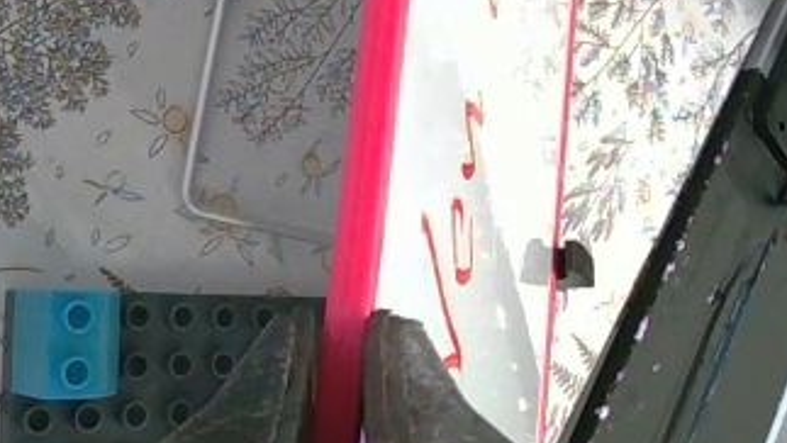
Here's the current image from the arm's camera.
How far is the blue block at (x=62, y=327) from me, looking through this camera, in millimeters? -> 306 mm
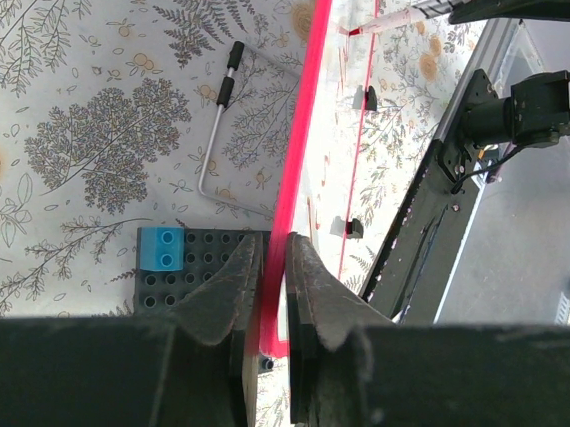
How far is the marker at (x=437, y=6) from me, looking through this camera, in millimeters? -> 247 mm
